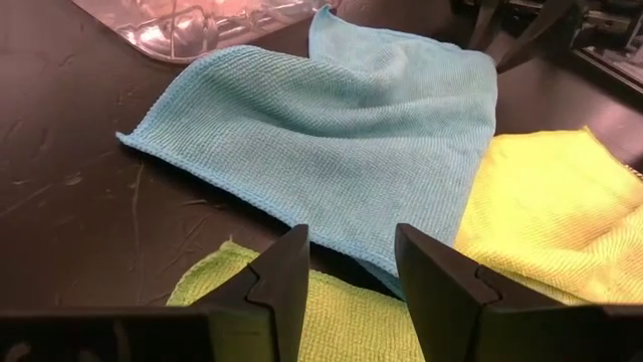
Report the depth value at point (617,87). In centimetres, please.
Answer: 49.1 cm
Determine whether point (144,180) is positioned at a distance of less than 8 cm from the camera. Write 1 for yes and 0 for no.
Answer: 0
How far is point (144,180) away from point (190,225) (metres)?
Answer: 0.032 m
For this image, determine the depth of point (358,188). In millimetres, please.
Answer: 184 mm
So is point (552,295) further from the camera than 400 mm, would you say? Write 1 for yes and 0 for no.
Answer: 0
